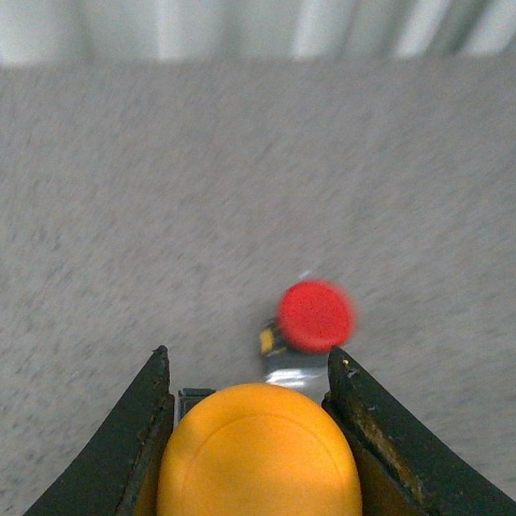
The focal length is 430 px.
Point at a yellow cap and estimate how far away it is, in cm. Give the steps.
Pixel: (258, 450)
Opposite edges: (166, 449), (349, 449)
Apparent size = 349 − 166 = 183 px
Actual size ≈ 3.3 cm
Depth = focal length × actual size / apparent size = 430 × 3.3 / 183 = 7.8 cm
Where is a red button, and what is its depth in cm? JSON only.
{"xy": [314, 319], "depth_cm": 20.9}
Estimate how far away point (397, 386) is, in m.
0.265
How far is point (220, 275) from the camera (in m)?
0.303
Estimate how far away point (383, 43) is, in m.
0.461
